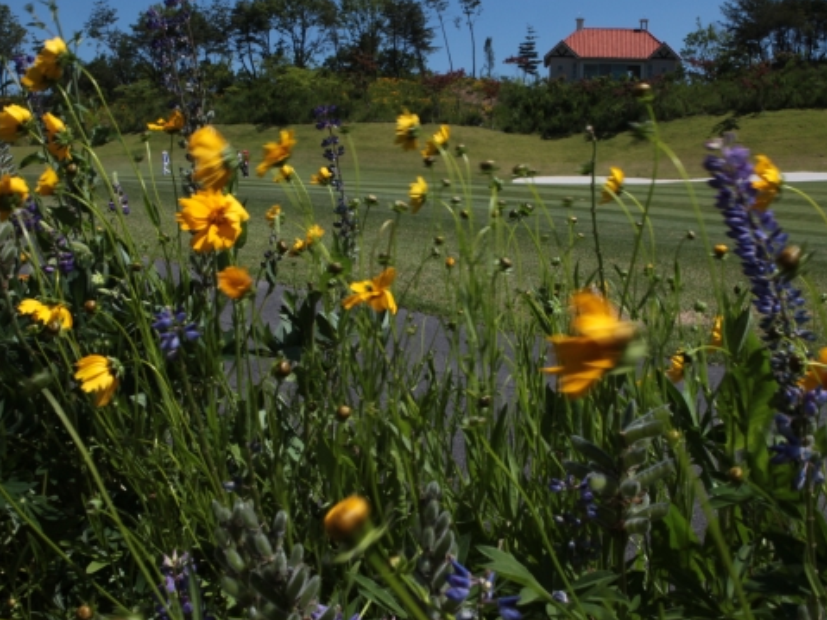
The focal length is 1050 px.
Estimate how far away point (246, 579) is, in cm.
60.2
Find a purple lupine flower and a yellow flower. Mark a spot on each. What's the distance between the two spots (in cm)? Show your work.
Purple lupine flower: at (770, 304), depth ≈ 63.3 cm
Yellow flower: at (589, 344), depth ≈ 54.4 cm
Offset across the image ≈ 12.3 cm
Depth offset = 63.3 - 54.4 = 8.9 cm
Distance = √(offset across the image² + depth offset²) = √(12.3² + 8.9²) = 15.2 cm
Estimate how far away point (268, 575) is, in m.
0.600
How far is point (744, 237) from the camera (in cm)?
62.6
